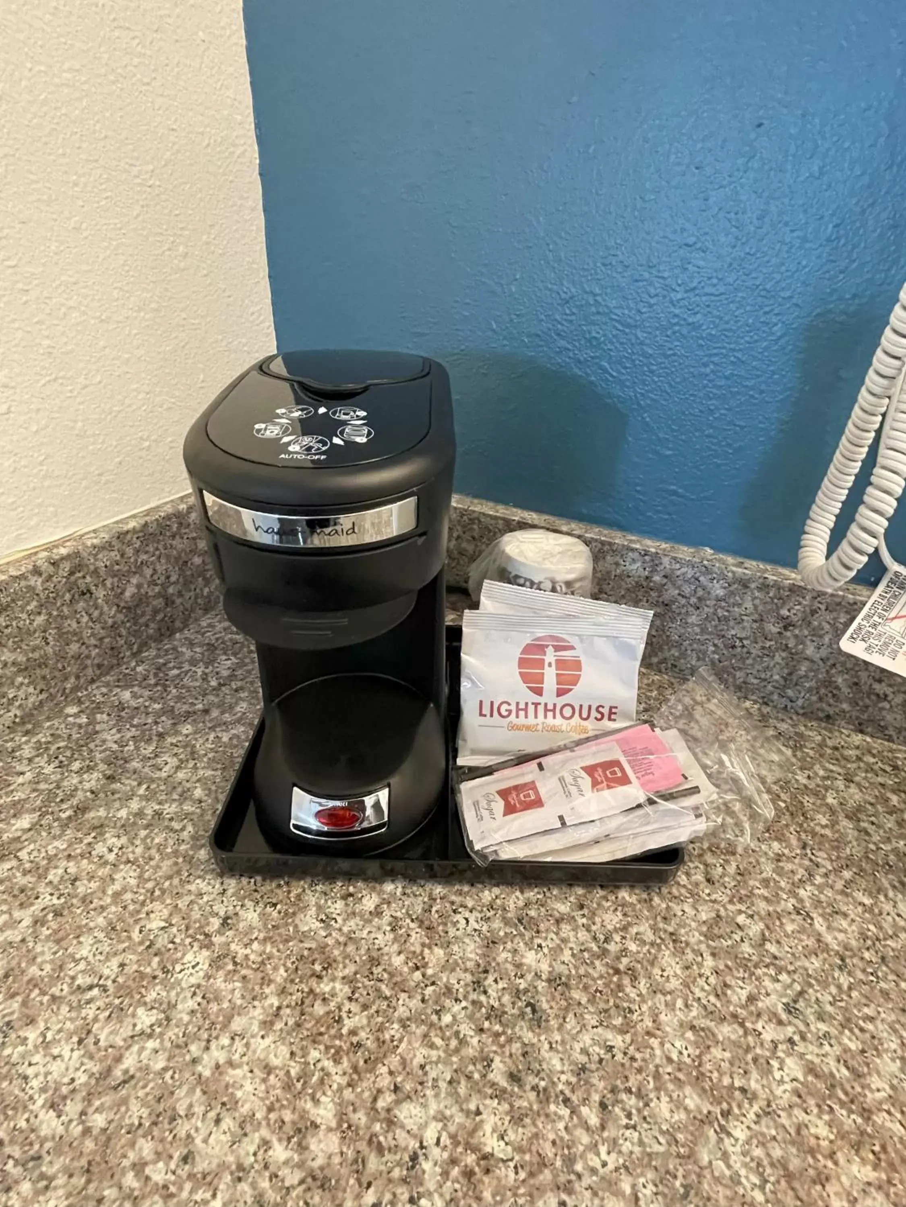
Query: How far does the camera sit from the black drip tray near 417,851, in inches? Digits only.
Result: 17
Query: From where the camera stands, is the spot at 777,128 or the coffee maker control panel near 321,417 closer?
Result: coffee maker control panel near 321,417
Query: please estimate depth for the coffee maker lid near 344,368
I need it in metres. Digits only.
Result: 0.42
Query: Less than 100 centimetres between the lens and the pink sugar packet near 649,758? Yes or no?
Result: yes
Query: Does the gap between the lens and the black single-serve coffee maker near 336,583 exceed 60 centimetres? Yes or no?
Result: no
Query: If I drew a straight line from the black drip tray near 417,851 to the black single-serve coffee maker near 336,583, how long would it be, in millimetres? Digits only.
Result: 163
